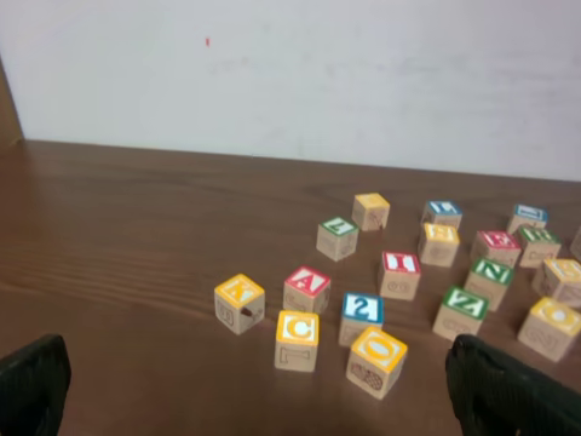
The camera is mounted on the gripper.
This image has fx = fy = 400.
After mirroring the image top-to-bottom, is the yellow block near (x=554, y=313) on the left or right side? right
Which edge of the photo, left or right, is the yellow block near (x=554, y=313) farther from? left
